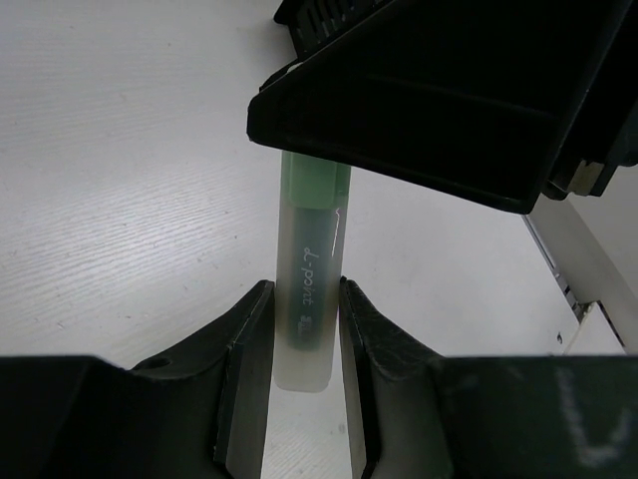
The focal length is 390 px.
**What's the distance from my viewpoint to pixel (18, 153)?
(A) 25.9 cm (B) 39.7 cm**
(A)

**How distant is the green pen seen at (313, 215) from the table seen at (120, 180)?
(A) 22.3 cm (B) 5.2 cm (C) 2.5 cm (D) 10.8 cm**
(A)

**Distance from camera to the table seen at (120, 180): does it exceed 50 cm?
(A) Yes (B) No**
(B)

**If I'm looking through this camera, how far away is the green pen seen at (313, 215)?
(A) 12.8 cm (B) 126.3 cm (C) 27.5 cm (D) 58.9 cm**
(A)

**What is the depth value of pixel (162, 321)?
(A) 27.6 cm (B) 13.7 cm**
(A)

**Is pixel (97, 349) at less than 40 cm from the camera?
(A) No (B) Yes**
(B)

